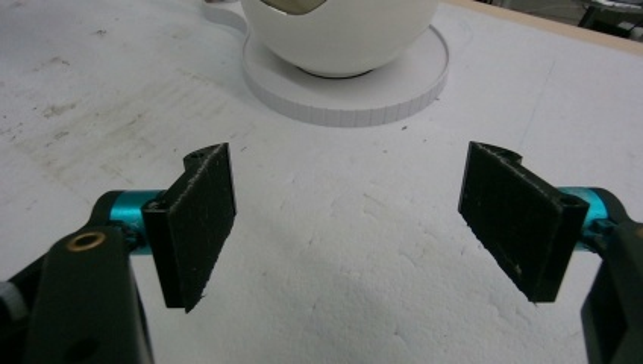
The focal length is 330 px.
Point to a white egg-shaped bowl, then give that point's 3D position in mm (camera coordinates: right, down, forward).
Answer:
[341,35], at (12, -83, 186)

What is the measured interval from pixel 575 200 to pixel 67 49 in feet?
1.249

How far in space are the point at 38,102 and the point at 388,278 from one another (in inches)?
11.10

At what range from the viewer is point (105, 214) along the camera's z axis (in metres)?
0.078

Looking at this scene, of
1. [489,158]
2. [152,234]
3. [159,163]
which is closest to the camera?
[152,234]

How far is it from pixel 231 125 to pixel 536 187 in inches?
7.58

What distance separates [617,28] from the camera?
154.8 cm

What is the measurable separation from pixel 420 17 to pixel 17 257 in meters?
0.257

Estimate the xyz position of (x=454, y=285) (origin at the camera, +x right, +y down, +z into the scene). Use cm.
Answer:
(6.4, 5.0, 15.8)

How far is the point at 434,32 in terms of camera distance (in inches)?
11.12

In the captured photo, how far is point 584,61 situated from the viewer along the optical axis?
0.278m

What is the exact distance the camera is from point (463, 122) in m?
0.231

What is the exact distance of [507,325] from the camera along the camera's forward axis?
146 mm

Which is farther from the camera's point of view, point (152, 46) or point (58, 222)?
point (152, 46)

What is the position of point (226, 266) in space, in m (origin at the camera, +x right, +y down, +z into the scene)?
(-0.047, 0.042, 0.165)

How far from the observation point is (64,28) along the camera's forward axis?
31.9 cm

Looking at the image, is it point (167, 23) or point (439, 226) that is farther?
point (167, 23)

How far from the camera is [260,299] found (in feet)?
0.506
